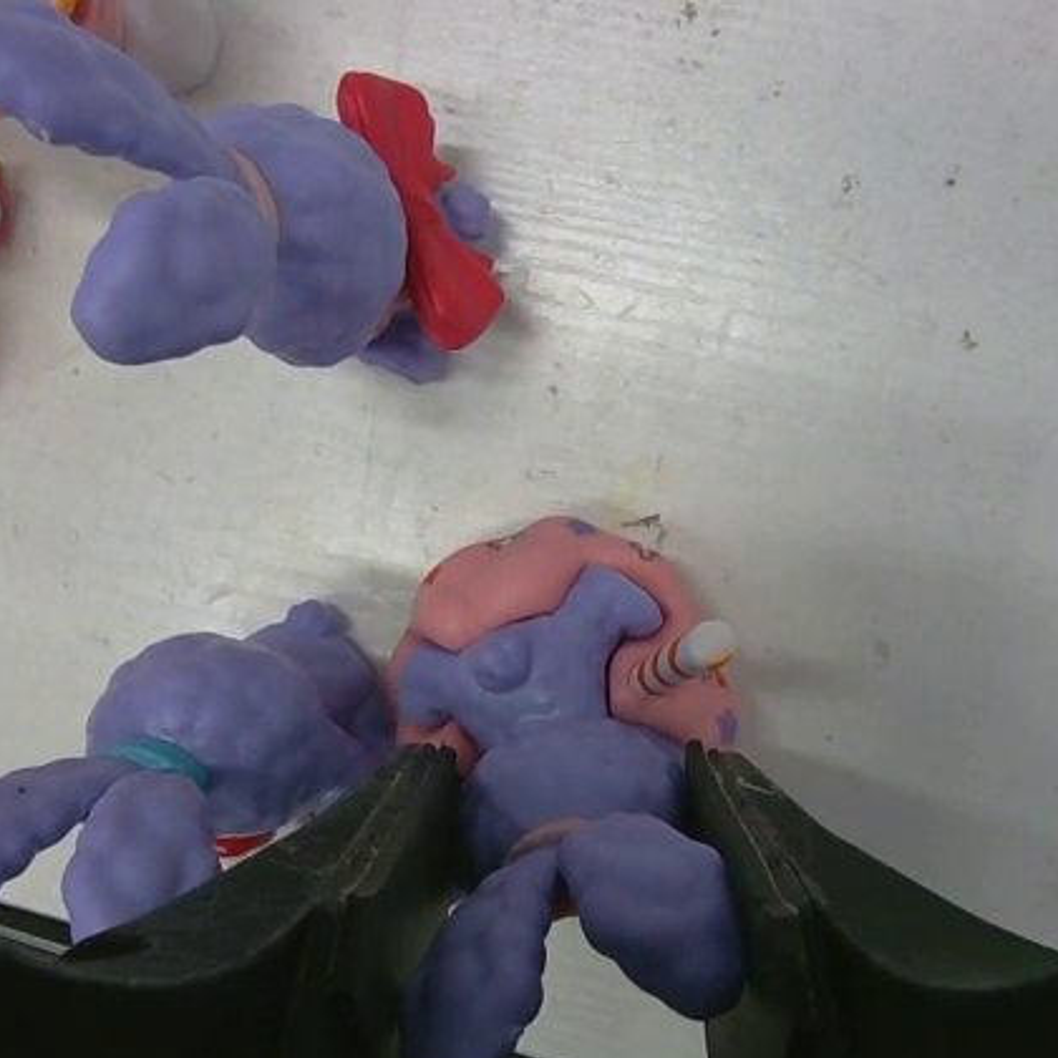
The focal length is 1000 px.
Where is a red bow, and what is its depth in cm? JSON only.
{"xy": [454, 290], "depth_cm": 14.9}
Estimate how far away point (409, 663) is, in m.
0.157
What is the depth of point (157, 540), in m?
0.188
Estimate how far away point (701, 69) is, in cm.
16.2
